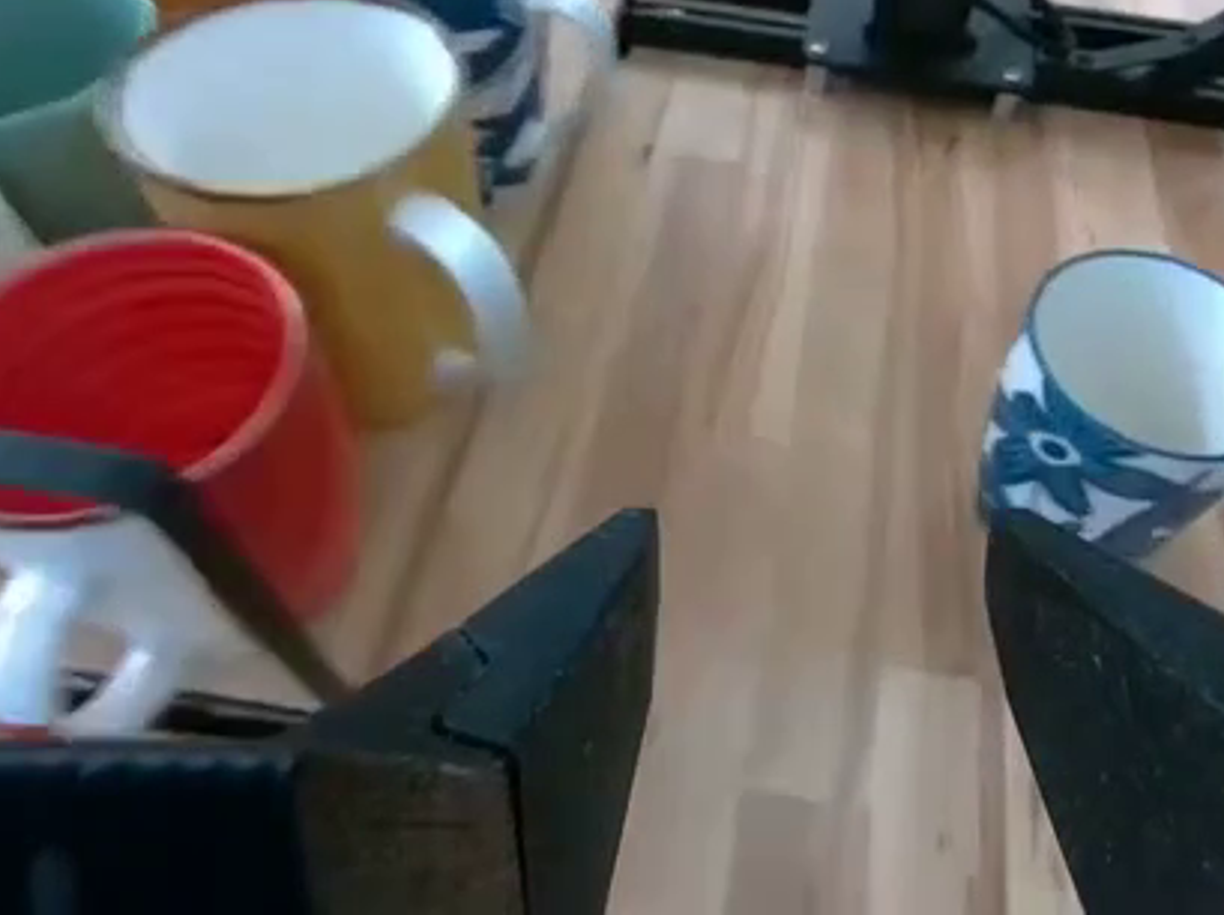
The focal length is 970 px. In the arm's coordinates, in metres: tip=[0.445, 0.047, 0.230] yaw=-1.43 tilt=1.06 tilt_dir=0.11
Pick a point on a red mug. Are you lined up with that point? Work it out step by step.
Red mug: pixel (133, 348)
Spot straight below the gripper: below the image
Error right in the image ≈ -0.168 m
Error up in the image ≈ 0.116 m
Image right, in the arm's axes = (cos(yaw), sin(yaw)) = (cos(-1.43), sin(-1.43)) = (0.140, -0.990)
Image up, in the arm's axes = (-sin(yaw), cos(yaw)) = (0.990, 0.140)
Move = error right · image right + error up · image up = -0.168 · (0.140, -0.990) + 0.116 · (0.990, 0.140) = (0.091, 0.183) m
Goal = tip + move = (0.445, 0.047) + (0.091, 0.183) = (0.536, 0.230) m
Distance to move = √(0.091² + 0.183²) = 0.204 m
Lined up (within 0.02 m)? 0.204 ≥ 0.02, so no
